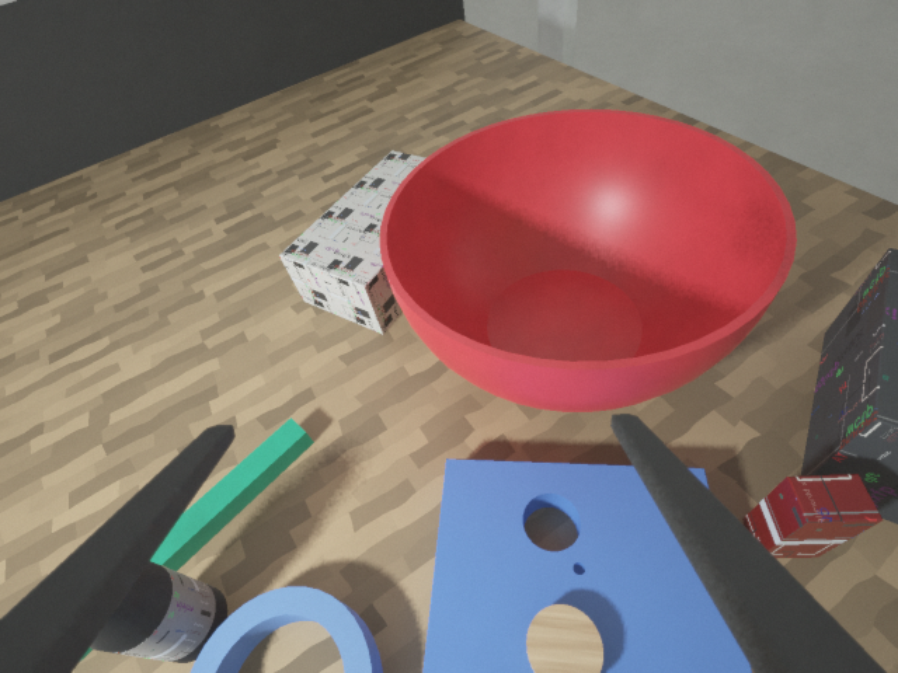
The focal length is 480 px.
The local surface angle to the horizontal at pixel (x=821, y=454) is 90°.
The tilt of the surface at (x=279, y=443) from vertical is 89°.
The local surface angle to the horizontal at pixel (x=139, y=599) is 68°.
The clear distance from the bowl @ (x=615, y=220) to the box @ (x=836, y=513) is 6 cm.
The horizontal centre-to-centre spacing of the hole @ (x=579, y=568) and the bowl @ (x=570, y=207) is 20 cm.
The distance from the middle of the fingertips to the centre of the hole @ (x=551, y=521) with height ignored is 5 cm.
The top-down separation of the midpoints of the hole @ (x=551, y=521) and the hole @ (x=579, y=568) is 3 cm.
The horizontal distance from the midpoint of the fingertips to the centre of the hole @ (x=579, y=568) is 5 cm.
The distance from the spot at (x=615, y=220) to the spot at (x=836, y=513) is 27 cm.
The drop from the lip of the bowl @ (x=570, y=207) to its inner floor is 12 cm.
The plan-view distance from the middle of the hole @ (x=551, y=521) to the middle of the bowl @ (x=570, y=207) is 17 cm.
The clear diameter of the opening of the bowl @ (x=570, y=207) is 25 cm.
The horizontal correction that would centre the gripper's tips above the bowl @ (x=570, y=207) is 21 cm.
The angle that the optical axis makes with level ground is 51°.
